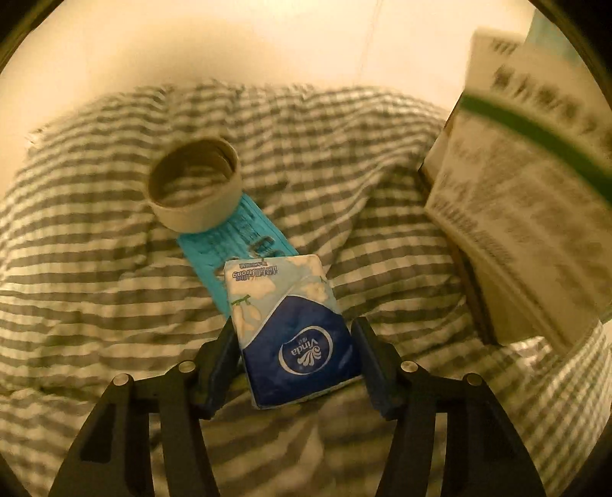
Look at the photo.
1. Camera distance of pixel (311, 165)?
It's 19.7 centimeters away.
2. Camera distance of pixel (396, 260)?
It's 16.3 centimeters away.
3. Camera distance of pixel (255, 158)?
It's 19.6 centimeters away.
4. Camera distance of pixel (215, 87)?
It's 19.0 centimeters away.
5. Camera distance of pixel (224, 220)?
It's 16.9 centimeters away.
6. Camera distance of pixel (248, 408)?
It's 9.9 centimeters away.
